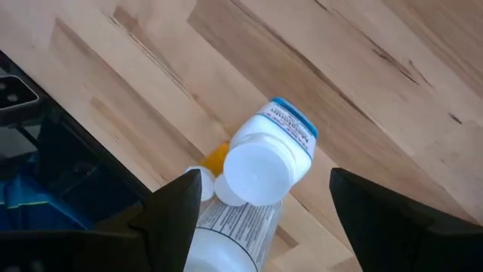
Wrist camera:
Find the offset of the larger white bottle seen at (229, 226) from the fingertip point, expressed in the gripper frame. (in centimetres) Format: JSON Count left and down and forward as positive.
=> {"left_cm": 2.1, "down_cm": 5.6, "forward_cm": 3.3}
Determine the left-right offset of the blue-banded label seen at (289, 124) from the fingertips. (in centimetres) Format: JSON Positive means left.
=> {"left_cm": -1.3}
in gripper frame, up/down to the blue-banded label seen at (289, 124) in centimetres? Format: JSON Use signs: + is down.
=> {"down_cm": -1.4}
